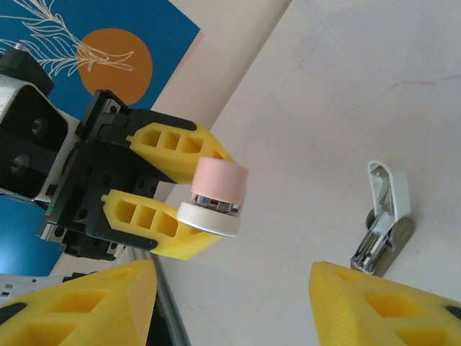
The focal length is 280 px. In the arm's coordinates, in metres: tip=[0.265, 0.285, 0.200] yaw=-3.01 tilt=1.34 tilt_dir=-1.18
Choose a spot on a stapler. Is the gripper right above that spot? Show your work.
Stapler: at (215, 196)
Spot straight below the gripper: below the image
Error right in the image ≈ 0.000 m
Error up in the image ≈ 0.026 m
Image right, in the arm's axes = (cos(yaw), sin(yaw)) = (cos(-3.01), sin(-3.01)) = (-0.991, -0.131)
Image up, in the arm's axes = (-sin(yaw), cos(yaw)) = (0.131, -0.991)
Move = error right × image right + error up × image up = 0.000 × (-0.991, -0.131) + 0.026 × (0.131, -0.991) = (0.003, -0.026) m
Goal = tip + move = (0.265, 0.285) + (0.003, -0.026) = (0.268, 0.259) m
Distance to move = √(0.003² + (-0.026)²) = 0.026 m
Lined up (within 0.02 m)? 0.026 ≥ 0.02, so no
